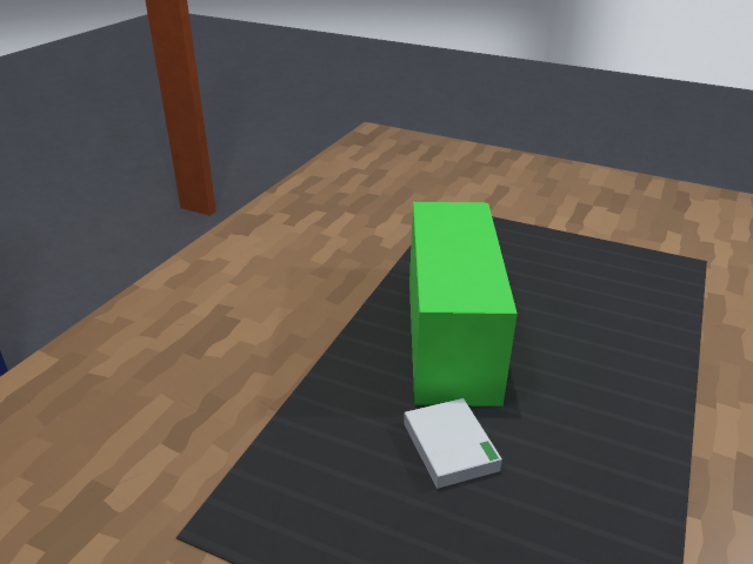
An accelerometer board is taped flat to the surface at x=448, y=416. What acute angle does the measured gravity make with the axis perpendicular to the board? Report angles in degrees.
Approx. 0°

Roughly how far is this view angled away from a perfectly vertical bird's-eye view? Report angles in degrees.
Approx. 56°

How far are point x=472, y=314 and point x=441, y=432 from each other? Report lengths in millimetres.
Approx. 110 mm

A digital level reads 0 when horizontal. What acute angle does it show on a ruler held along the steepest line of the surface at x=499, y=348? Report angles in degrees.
Approx. 90°

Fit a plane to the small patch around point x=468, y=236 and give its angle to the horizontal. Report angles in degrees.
Approx. 0°

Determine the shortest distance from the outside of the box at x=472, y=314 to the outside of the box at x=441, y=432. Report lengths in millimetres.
Approx. 6 mm

